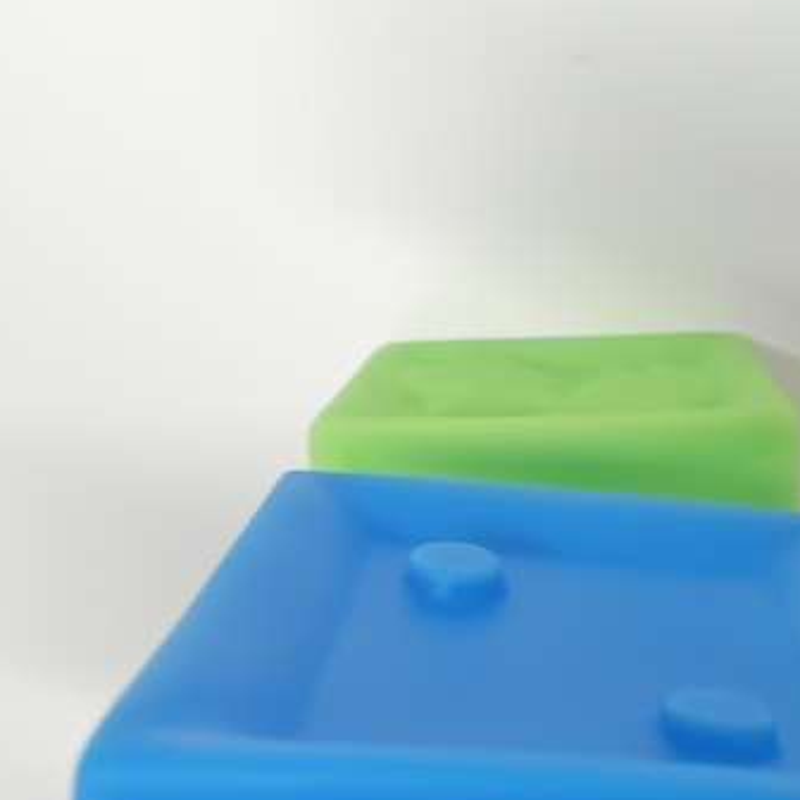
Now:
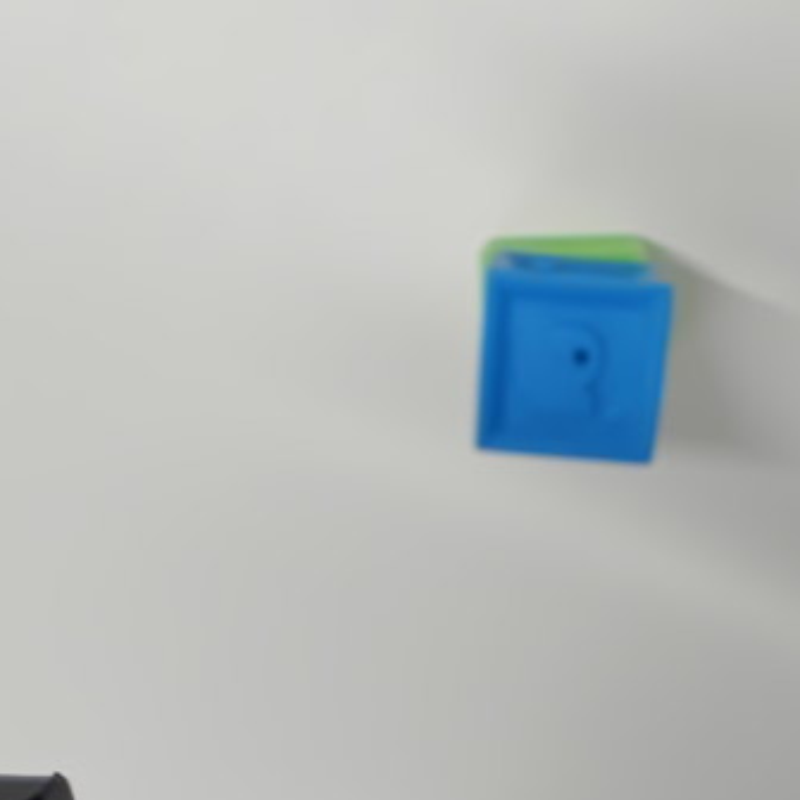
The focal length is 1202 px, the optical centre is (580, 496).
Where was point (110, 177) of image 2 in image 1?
out of view
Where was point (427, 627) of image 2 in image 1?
out of view
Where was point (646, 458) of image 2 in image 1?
out of view
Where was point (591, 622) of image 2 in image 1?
out of view
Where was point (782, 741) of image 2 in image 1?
out of view
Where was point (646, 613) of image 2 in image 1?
out of view
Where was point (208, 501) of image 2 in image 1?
out of view
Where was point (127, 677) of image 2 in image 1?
out of view
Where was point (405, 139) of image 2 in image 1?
[157, 92]
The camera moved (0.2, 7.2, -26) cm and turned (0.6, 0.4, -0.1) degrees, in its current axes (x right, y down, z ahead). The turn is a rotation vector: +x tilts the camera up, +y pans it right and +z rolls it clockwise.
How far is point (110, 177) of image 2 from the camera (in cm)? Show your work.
Match in image 1: out of view, so can't triangulate
Depth by eye ≈ 43.2 cm
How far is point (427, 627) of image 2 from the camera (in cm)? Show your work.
Match in image 1: out of view, so can't triangulate
Depth by eye ≈ 48.1 cm
